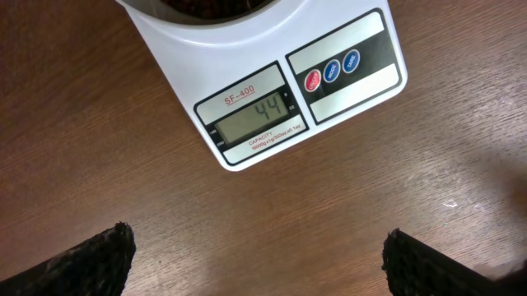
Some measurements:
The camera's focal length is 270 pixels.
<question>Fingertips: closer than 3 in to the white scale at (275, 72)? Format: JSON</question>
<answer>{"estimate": false}</answer>
